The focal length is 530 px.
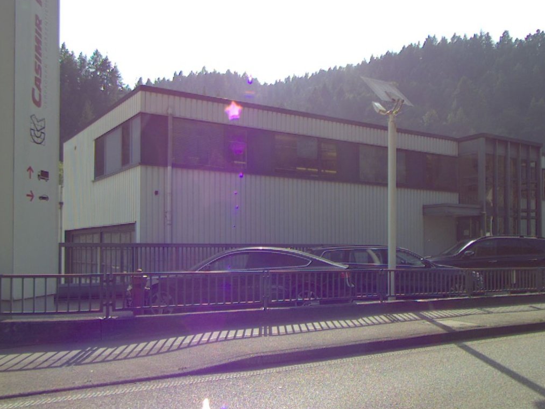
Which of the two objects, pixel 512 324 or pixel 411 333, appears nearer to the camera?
pixel 411 333

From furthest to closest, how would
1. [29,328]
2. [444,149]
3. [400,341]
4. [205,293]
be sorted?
[444,149], [205,293], [400,341], [29,328]

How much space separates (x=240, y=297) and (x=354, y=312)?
87.1 inches

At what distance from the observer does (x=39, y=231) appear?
819cm

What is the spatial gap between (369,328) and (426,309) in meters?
2.69

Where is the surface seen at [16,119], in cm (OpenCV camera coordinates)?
(-382, -122, 773)

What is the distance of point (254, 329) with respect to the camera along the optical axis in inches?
298

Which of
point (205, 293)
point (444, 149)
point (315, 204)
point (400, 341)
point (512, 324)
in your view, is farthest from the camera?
point (444, 149)

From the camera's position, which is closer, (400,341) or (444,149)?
(400,341)

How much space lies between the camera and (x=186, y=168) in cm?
1736

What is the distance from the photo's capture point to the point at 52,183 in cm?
862

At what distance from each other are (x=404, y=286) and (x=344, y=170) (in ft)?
36.6

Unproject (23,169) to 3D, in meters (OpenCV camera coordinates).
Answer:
(-3.81, -0.52, 7.87)

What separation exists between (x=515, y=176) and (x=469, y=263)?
51.5ft

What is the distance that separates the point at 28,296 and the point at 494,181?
22203mm

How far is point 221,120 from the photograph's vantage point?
18.1 meters

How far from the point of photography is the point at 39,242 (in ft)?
26.8

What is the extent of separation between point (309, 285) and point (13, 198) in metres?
5.41

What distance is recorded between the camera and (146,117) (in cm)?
1673

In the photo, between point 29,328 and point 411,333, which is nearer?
point 29,328

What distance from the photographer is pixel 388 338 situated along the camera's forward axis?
746 centimetres

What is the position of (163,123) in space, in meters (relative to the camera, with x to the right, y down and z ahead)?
(-3.51, -2.48, 16.95)

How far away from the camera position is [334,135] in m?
21.1
